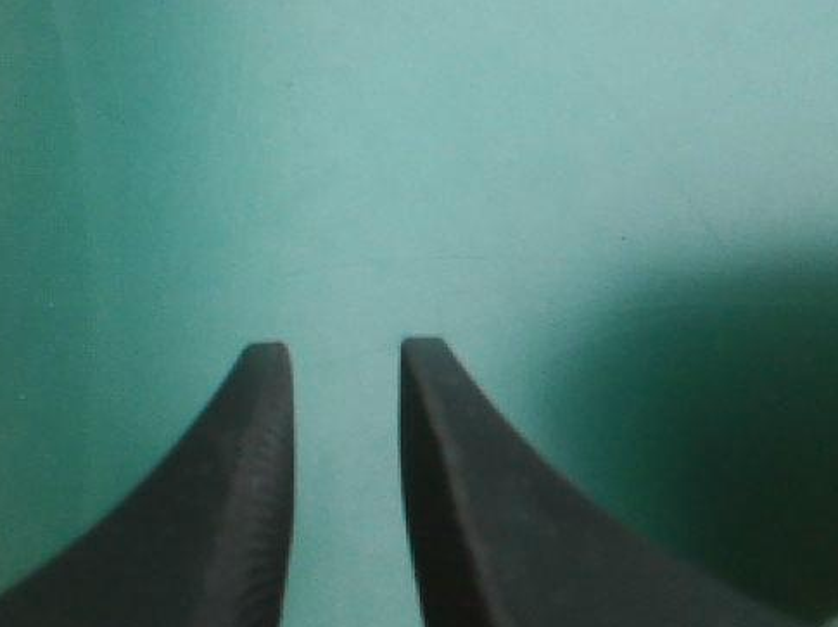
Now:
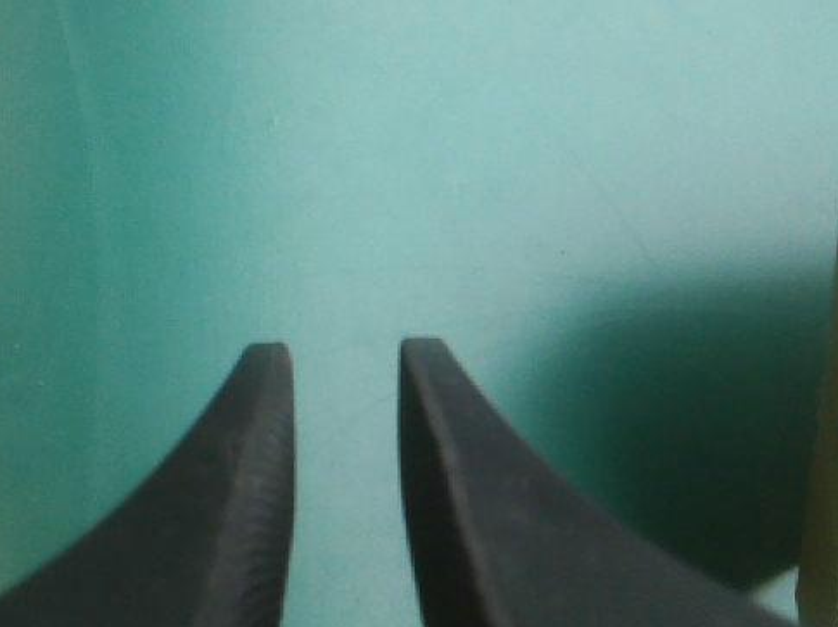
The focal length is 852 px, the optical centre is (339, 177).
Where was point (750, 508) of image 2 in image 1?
[832, 531]
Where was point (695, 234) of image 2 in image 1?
[770, 219]
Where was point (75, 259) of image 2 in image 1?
[66, 251]
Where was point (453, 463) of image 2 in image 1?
on the gripper
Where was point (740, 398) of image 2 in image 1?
[820, 406]
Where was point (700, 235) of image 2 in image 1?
[776, 221]
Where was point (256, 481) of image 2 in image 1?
on the gripper
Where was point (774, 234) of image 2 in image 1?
out of view
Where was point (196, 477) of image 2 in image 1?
on the gripper
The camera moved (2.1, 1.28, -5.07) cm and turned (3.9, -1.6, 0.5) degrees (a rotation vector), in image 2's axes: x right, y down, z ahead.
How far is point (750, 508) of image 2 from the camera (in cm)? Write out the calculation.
Match in image 1: (832, 531)
Lens distortion: small
With the camera's turn undone = (832, 531) rotated by (-3.9, 1.6, -0.5) degrees = (884, 603)
Parallax in x = 884 - 750 = 134 px
Pixels from centre = 884 - 339 = 545 px
Depth = (focal length * move right - pixels from centre * move ahead) / parallax = (852 * 2.1 - 545 * (-5.07)) / 134 = (1789.2 - (-2763.15)) / 134 = 4552.35 / 134 = 34.0 cm
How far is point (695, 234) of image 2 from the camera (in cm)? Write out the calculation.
Match in image 1: (770, 219)
Lens distortion: small
With the camera's turn undone = (770, 219) rotated by (-3.9, 1.6, -0.5) degrees = (803, 275)
Parallax in x = 803 - 695 = 108 px
Pixels from centre = 803 - 339 = 464 px
Depth = (focal length * move right - pixels from centre * move ahead) / parallax = (852 * 2.1 - 464 * (-5.07)) / 108 = (1789.2 - (-2352.48)) / 108 = 4141.68 / 108 = 38.3 cm
